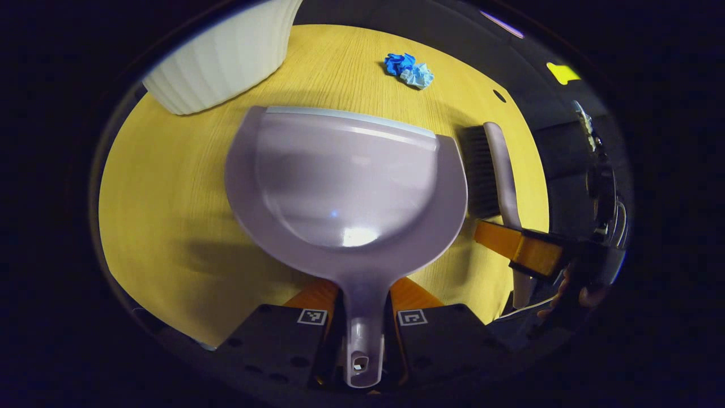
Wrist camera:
> Tell me the distance between the matching small broom near x=501, y=165 and the pale mauve dustpan near x=346, y=181. Round it.
16 cm.
> Farther one, the spot at pixel x=457, y=318 or the pale mauve dustpan near x=346, y=181?
The pale mauve dustpan near x=346, y=181.
> Which would the camera see as farther away: the spot at pixel x=469, y=310 or the matching small broom near x=501, y=165?
The matching small broom near x=501, y=165.
> Camera-wise, the spot at pixel x=354, y=342 or the spot at pixel x=375, y=190, which is closer?
The spot at pixel x=354, y=342.
> Distance of the spot at pixel x=497, y=212 from the lens? Round it.
17 cm.
> Estimate the distance from the camera to the spot at pixel x=269, y=113. Round it.
12 cm.
> Measure the spot at pixel x=269, y=113 to the spot at pixel x=469, y=310, straight line. Round it.
21 cm.
> Depth estimate for the spot at pixel x=390, y=126, please. Round it.
15 cm.
